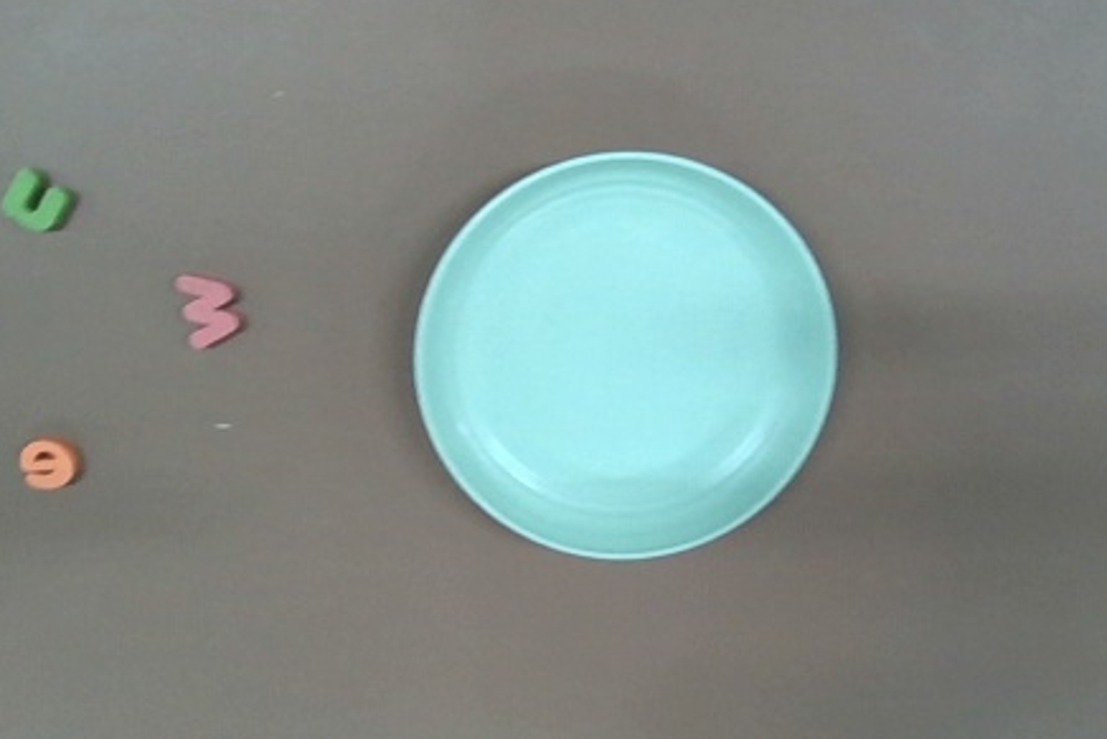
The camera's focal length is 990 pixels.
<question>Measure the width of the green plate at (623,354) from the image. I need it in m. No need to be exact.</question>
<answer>0.20 m.</answer>
